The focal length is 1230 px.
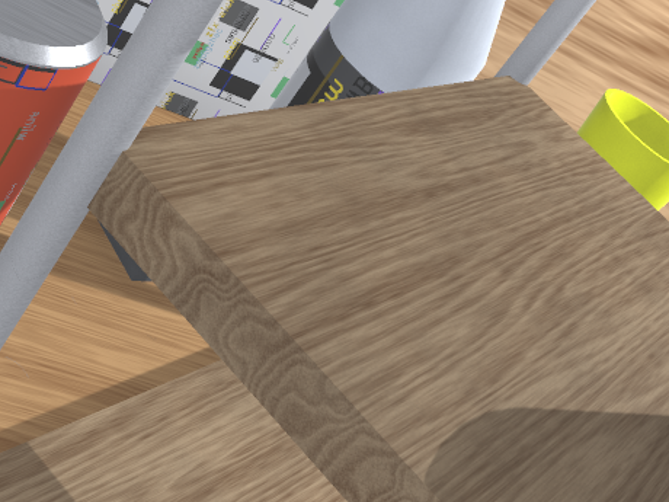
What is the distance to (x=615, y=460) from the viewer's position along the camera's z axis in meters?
0.291

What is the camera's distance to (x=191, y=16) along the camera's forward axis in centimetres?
24.8

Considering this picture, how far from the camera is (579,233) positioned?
0.379 metres

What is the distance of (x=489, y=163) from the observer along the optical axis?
1.240 ft

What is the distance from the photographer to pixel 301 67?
49.6 cm

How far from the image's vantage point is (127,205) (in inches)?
10.63

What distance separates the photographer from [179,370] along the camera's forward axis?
18.59 inches

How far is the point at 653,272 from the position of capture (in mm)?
390

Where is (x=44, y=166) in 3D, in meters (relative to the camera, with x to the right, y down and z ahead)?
(-0.120, -0.035, 0.518)

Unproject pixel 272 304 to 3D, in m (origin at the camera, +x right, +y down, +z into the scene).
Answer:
(-0.013, 0.011, 0.258)

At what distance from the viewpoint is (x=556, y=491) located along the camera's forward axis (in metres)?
0.267
